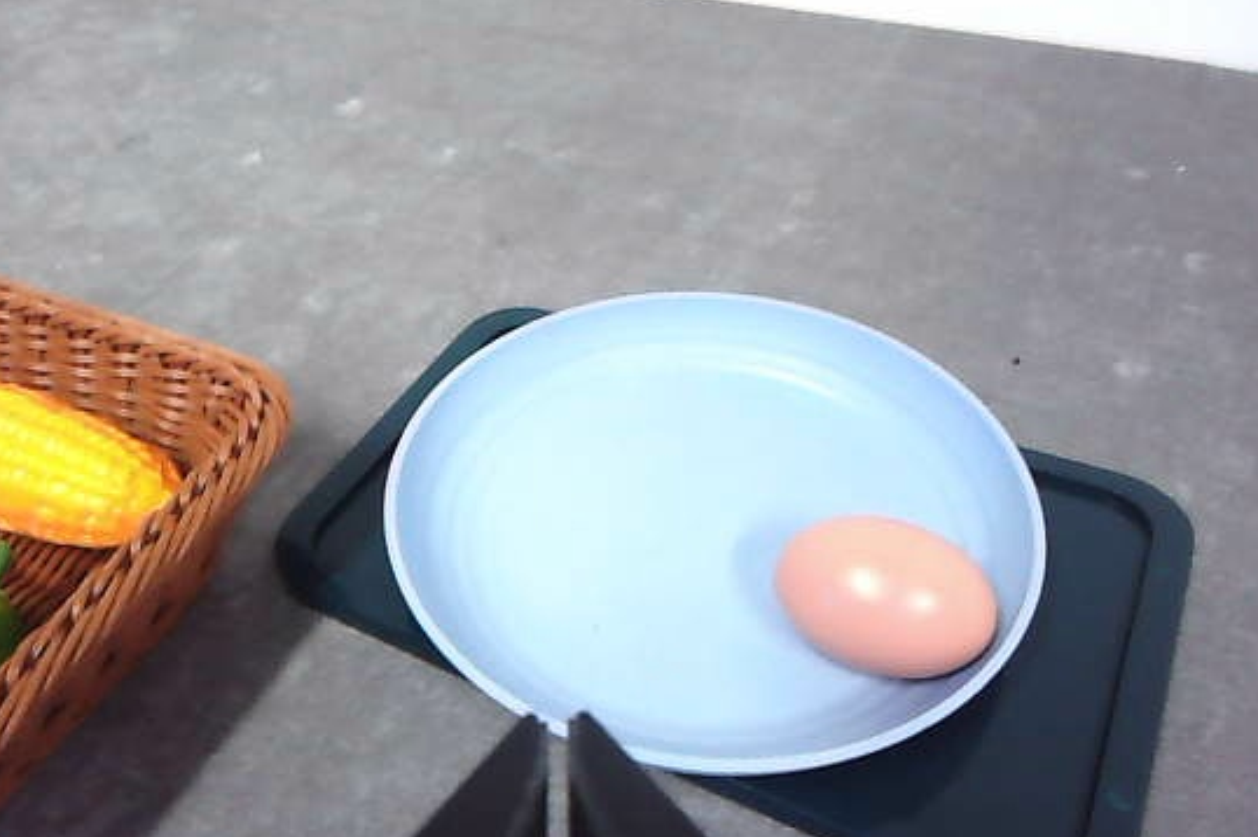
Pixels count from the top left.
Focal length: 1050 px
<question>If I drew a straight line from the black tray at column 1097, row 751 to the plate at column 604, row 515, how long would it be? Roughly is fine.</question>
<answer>157 mm</answer>
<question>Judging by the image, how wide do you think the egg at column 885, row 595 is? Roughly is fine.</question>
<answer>42 mm</answer>
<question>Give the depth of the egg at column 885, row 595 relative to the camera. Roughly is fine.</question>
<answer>281 mm</answer>
